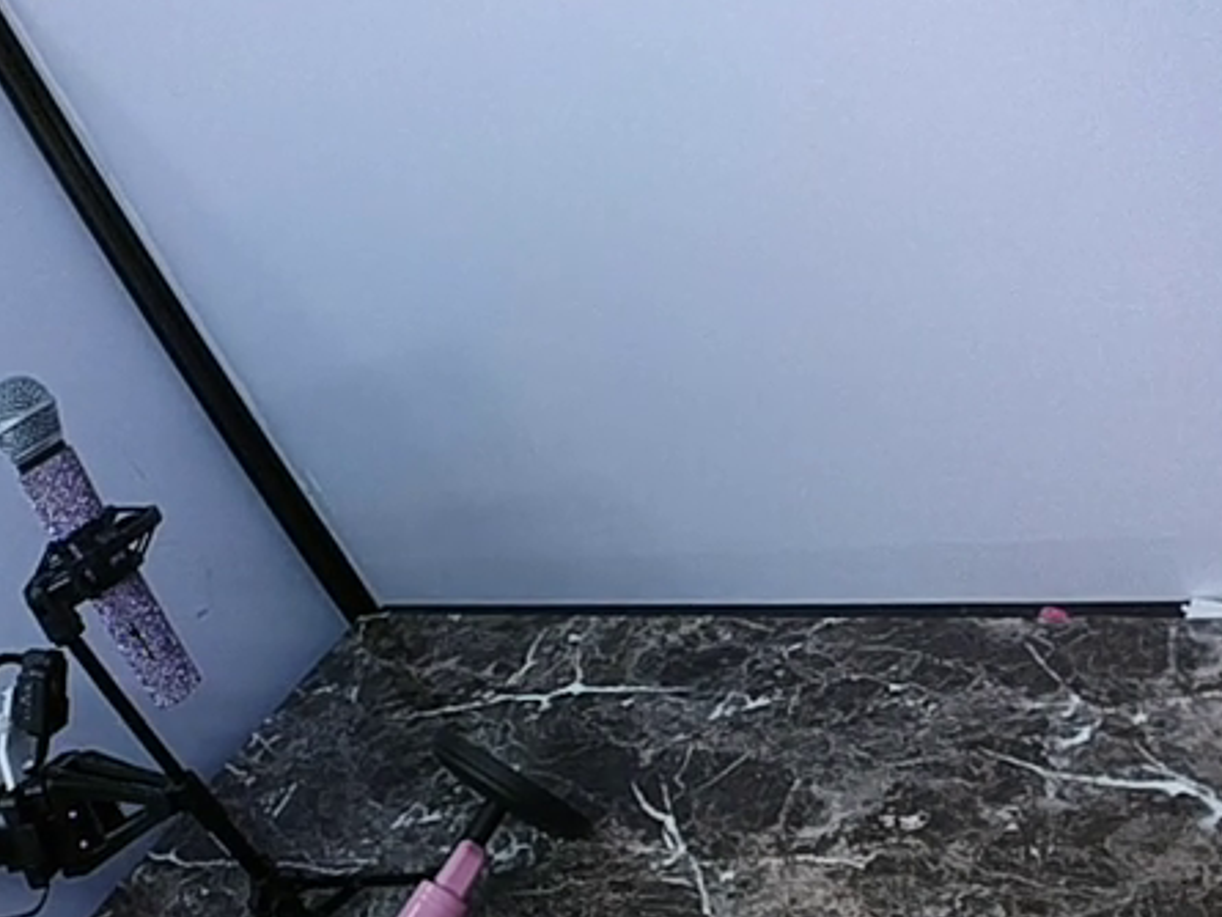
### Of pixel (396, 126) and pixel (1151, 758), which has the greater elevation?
pixel (396, 126)

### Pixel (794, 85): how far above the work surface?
approx. 13.8 inches

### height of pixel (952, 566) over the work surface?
approx. 0.8 inches

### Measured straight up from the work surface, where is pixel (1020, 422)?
approx. 4.9 inches

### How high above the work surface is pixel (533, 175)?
approx. 13.8 inches

